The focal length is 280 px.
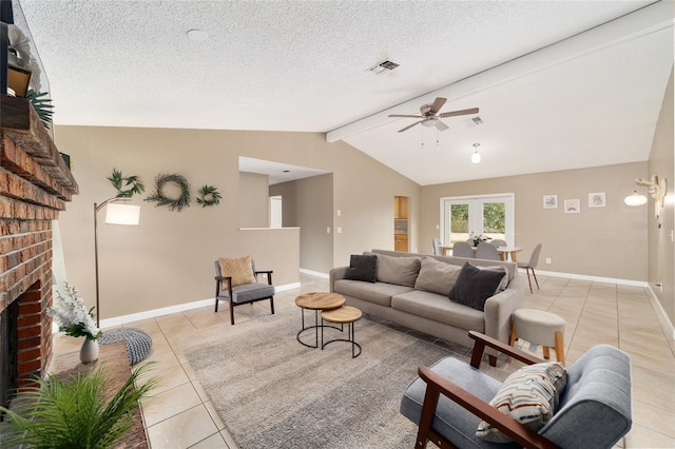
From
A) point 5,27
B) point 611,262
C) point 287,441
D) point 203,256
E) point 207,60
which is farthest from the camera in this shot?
point 611,262

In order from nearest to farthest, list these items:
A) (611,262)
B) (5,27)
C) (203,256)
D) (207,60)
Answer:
(5,27)
(207,60)
(203,256)
(611,262)

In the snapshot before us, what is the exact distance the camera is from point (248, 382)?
7.54 feet

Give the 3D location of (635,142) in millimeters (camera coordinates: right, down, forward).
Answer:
(5084, -1395, 4855)

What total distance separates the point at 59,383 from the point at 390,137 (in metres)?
5.71

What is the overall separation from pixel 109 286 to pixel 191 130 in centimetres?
235

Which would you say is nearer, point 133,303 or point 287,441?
point 287,441

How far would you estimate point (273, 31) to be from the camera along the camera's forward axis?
206cm

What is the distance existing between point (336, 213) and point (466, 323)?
3.97 m

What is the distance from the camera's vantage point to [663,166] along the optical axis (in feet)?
11.9

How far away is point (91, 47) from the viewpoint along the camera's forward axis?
1.94m

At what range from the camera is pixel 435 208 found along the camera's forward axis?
844 centimetres

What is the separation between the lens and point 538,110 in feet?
13.8

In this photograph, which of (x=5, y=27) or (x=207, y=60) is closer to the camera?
(x=5, y=27)

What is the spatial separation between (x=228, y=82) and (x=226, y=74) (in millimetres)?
170

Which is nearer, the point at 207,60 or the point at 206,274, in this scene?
the point at 207,60

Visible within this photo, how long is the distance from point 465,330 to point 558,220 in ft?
17.7

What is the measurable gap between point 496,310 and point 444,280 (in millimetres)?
817

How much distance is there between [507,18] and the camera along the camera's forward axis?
230 centimetres

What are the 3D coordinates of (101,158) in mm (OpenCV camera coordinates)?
(-2925, -818, 3531)

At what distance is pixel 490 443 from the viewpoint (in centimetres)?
119

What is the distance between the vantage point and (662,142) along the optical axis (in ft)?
12.1

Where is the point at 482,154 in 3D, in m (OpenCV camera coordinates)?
(3.07, -1.48, 6.02)
